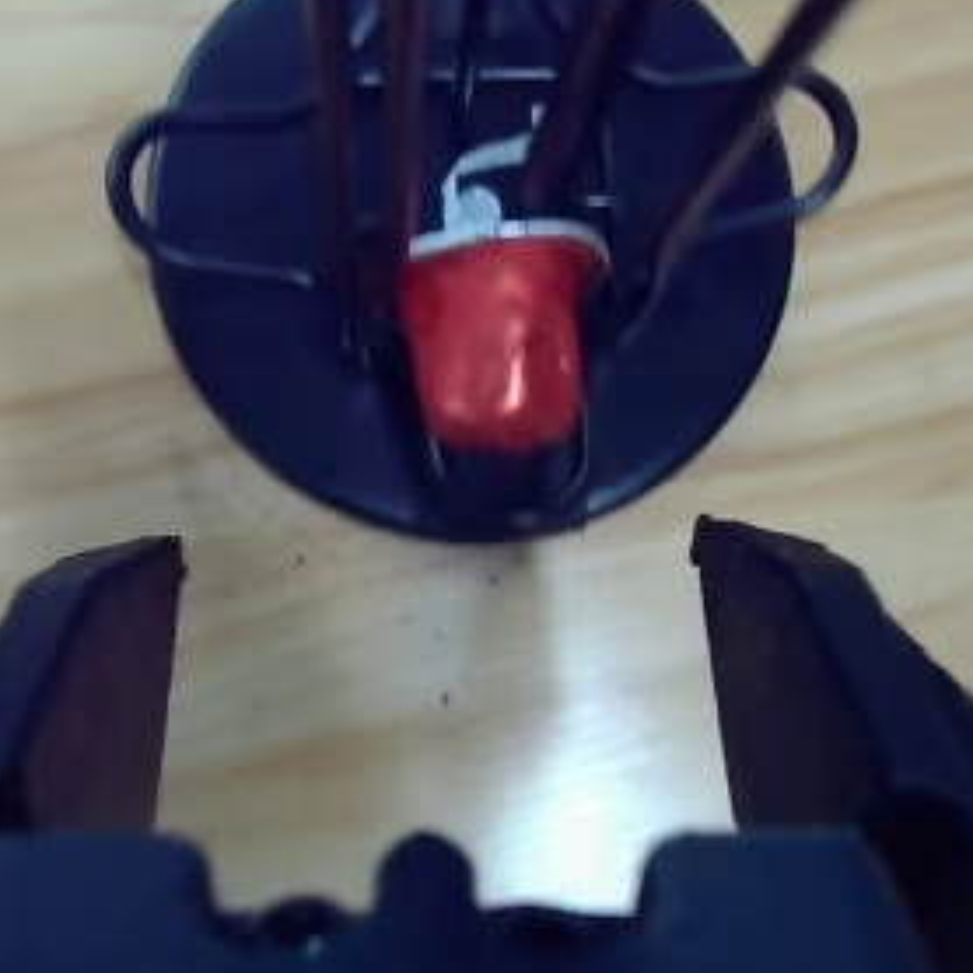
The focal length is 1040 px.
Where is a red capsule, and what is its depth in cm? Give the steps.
Position in the image: (502, 341)
Endpoints: (400, 280), (591, 310)
Apparent span = √((591 − 400)² + (310 − 280)²) = 193 px
Physical span ≈ 2.8 cm
Distance from the camera = focal length × physical span ÷ apparent span = 1040 × 2.8 ÷ 193 = 15.1 cm
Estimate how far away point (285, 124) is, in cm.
17.2
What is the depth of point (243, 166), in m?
0.172
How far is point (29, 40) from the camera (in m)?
0.181
